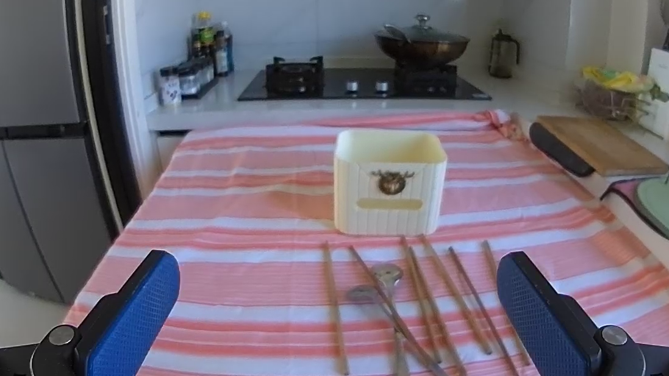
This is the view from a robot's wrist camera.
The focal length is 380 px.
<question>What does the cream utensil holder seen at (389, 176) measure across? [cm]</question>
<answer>15.5</answer>
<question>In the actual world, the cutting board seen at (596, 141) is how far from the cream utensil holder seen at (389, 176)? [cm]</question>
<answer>54.7</answer>
